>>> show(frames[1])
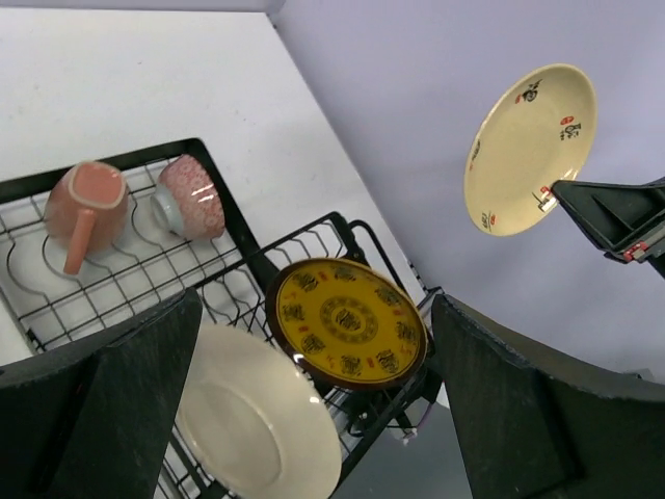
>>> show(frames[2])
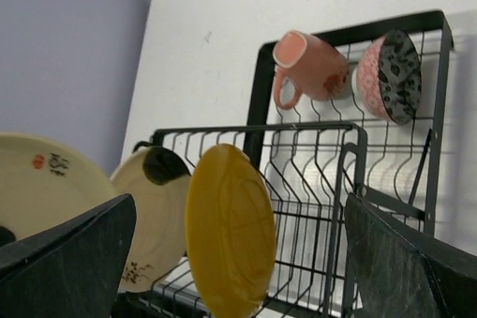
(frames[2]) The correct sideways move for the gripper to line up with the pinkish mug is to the right.
